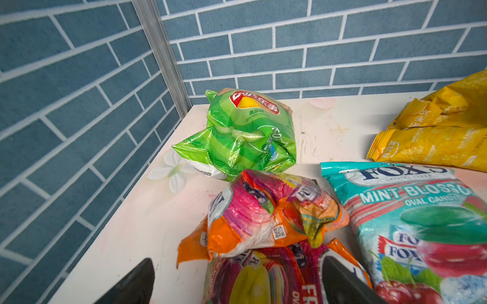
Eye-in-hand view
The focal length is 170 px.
Quick check: fingertips to the yellow foil packet at (x=435, y=137), along the approach axis, how far?
A) 5.6 centimeters
B) 24.6 centimeters
C) 51.5 centimeters
D) 11.7 centimeters
D)
to point at the yellow foil packet at (x=435, y=137) how must the gripper move in left right and up down
A) 22.0 centimeters to the left; 3.1 centimeters down
B) 22.0 centimeters to the left; 3.1 centimeters up
C) 22.0 centimeters to the right; 3.1 centimeters down
D) 22.0 centimeters to the right; 3.1 centimeters up
D)
